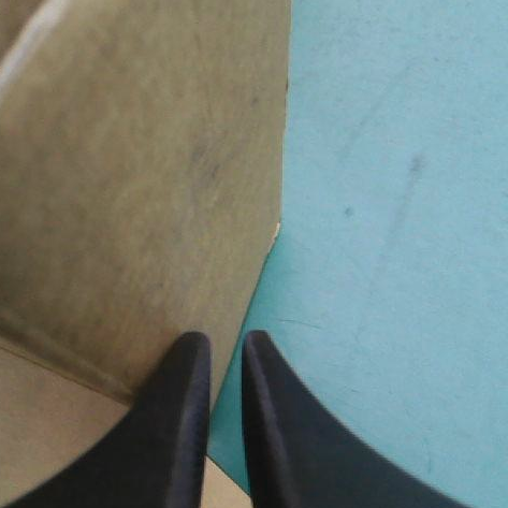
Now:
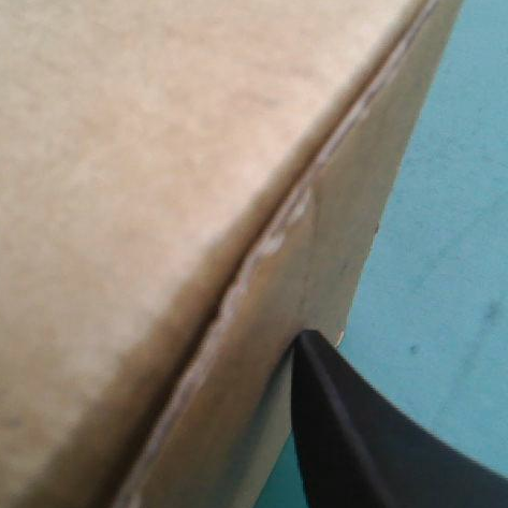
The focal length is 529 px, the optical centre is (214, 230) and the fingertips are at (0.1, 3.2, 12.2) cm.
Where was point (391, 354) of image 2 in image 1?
[328, 220]
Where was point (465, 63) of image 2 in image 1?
out of view
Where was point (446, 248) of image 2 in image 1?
[367, 117]
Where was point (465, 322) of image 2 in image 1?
[393, 179]
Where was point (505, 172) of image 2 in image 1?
[412, 39]
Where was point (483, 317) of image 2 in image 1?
[409, 171]
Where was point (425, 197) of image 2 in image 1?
[342, 74]
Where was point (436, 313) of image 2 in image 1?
[366, 175]
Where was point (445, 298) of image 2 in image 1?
[372, 161]
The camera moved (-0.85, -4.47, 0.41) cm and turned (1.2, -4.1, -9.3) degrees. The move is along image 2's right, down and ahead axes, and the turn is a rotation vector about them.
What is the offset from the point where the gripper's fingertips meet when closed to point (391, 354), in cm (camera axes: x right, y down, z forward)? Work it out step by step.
In image 1: (328, 220)
Lens distortion: small
Without the rotation = (328, 220) rotated by (-1.2, 4.1, 9.3) degrees = (367, 253)
Shift in y = 253 - 354 = -101 px
Pixels from centre = 253 - 230 = 23 px
Depth = (focal length * move down - pixels from centre * move ahead) / shift = (529 * (-4.47) - 23 * 0.41) / (-101) = (-2364.63 - 9.43) / (-101) = -2374.06 / (-101) = 23.5 cm
Right of the camera = (x - centre x) * depth / focal length = (391 - 214) * 23.5 / 529 = 7.9 cm
Down from the camera = (y - centre y) * depth / focal length = (354 - 230) * 23.5 / 529 = 5.5 cm
Offset = (right, down, depth) - fingertips = (7.9, 5.5, 23.5) - (0.1, 3.2, 12.2) = (7.8, 2.3, 11.3) cm
If I closed now, would that point be between the fingertips? no
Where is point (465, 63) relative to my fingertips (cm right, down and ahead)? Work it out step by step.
In image 1: out of view, so can't triangulate
Depth by eye: about 29.3 cm
Right of the camera: about 13.7 cm
Down from the camera: about -9.1 cm
Offset = (right, down, depth) - fingertips = (13.7, -9.1, 29.3) - (0.1, 3.2, 12.2) = (13.6, -12.3, 17.1) cm
If I closed now, would that point be between the fingertips? no
